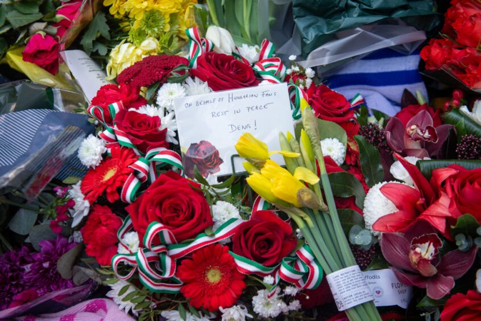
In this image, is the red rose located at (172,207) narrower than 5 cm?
Nope.

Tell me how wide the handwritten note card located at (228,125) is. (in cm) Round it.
Around 13 cm.

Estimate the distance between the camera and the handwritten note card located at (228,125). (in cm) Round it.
Around 63 cm.

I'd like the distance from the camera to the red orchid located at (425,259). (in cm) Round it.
Around 53 cm.

